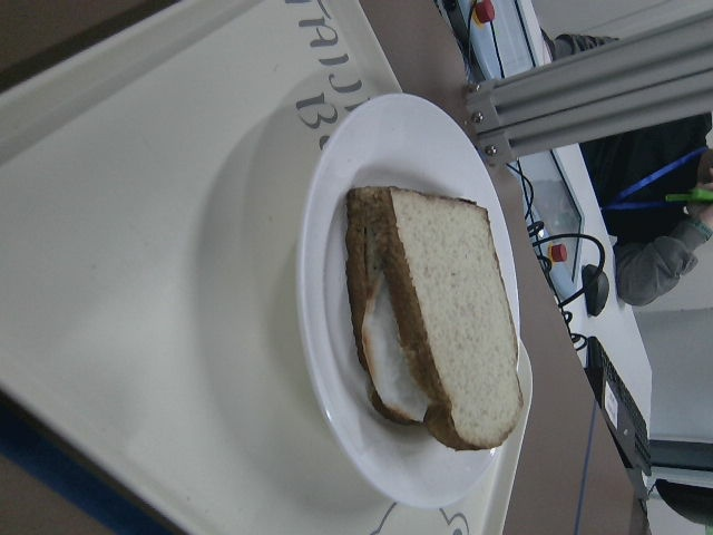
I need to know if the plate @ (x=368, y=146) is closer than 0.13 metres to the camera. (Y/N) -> N.
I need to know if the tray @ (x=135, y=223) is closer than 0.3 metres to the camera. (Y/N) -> Y.
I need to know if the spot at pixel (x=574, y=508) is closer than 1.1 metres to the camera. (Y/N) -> Y.
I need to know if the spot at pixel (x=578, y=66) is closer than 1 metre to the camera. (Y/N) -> Y.
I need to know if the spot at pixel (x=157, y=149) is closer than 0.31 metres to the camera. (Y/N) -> Y.
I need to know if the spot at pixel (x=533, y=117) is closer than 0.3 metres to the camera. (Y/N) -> N.
